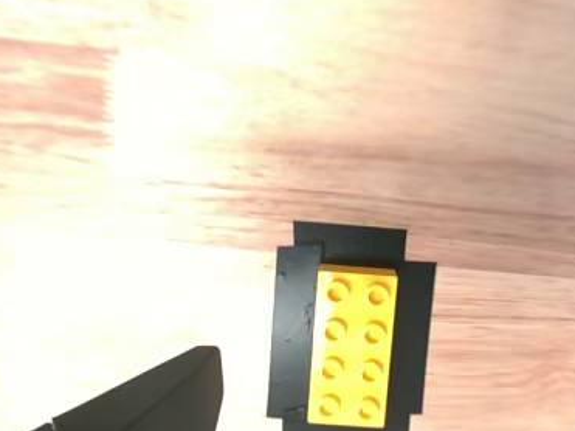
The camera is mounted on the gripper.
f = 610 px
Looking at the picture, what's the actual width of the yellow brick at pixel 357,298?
3.2 cm
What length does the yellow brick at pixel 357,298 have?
6.7 cm
